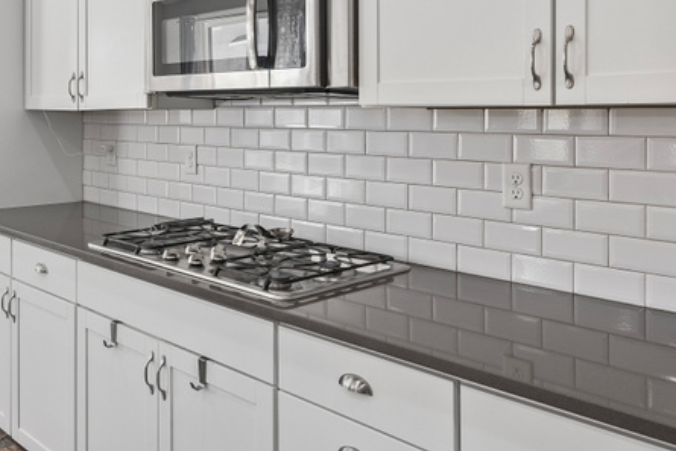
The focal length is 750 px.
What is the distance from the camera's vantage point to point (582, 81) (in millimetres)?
1625

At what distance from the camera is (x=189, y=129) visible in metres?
2.98

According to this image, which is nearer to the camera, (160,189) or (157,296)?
(157,296)

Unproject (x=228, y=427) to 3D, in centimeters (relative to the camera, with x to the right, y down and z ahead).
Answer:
(-29, 51, 199)

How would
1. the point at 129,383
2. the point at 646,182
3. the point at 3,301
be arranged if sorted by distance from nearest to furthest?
the point at 646,182, the point at 129,383, the point at 3,301

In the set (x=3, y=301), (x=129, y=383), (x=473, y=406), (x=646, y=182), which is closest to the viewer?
(x=473, y=406)

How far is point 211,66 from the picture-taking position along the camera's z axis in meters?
2.29

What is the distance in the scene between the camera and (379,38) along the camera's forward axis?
6.31ft

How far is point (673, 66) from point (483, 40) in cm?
39

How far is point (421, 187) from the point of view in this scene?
2269 mm

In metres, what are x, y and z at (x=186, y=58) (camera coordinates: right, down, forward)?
(-0.50, -0.55, 2.39)

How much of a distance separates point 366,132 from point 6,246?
4.91ft

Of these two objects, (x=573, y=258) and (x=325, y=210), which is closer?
(x=573, y=258)

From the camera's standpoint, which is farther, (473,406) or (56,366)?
(56,366)

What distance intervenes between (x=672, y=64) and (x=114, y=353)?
66.8 inches

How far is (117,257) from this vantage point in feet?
7.49

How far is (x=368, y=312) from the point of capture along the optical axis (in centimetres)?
181

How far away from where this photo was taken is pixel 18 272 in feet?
9.01

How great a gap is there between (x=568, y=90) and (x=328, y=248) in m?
0.99

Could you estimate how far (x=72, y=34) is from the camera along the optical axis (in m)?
2.93

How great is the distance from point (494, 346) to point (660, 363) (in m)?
0.28

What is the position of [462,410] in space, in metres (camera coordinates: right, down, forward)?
(0.21, 0.33, 1.52)

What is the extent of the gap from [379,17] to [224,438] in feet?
3.78
